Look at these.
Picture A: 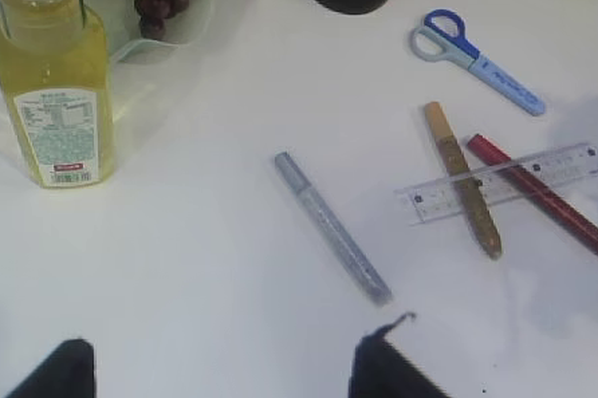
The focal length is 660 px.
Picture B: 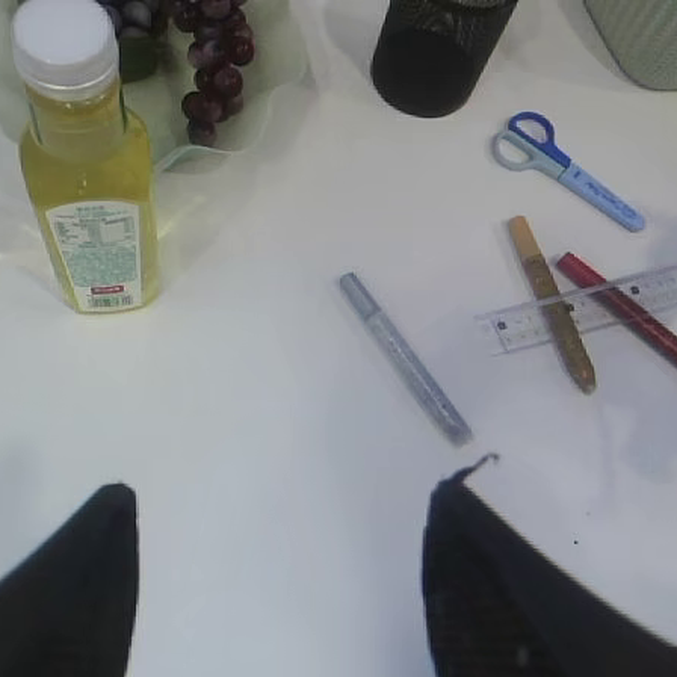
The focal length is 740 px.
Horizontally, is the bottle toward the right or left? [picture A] left
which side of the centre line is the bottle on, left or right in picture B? left
